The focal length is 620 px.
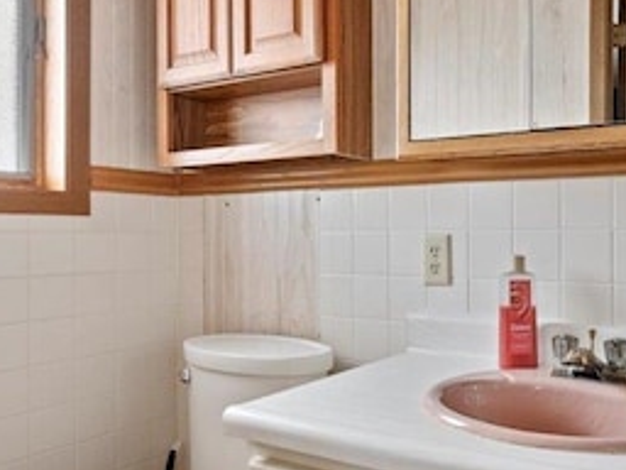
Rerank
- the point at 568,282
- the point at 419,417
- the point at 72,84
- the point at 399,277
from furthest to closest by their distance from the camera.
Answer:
the point at 72,84 → the point at 399,277 → the point at 568,282 → the point at 419,417

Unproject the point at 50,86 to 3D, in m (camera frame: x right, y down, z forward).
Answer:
(-0.64, -0.38, 1.81)

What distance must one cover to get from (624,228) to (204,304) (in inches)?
51.4

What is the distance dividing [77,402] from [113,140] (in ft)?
2.32

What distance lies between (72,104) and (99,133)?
4.3 inches

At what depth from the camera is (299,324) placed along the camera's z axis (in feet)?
5.70

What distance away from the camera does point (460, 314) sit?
1386 millimetres

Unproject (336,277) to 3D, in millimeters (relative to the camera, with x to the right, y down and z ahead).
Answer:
(78, 111, 1644)

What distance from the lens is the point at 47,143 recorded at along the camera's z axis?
1815 mm

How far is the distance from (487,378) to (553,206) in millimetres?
394

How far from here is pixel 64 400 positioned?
1.79m

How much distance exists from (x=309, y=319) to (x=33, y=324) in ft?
2.17

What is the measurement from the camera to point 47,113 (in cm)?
181

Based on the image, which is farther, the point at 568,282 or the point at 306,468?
the point at 568,282

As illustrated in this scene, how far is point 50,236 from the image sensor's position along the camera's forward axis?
176 cm

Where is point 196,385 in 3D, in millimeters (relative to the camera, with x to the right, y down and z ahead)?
(-266, 379, 1681)

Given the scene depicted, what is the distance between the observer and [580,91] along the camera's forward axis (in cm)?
112

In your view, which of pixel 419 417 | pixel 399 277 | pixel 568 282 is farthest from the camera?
pixel 399 277

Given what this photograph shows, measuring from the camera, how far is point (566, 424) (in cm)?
105

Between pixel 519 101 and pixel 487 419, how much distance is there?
0.64 m

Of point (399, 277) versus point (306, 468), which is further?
point (399, 277)

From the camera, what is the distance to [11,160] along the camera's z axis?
5.94ft

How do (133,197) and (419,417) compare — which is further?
(133,197)
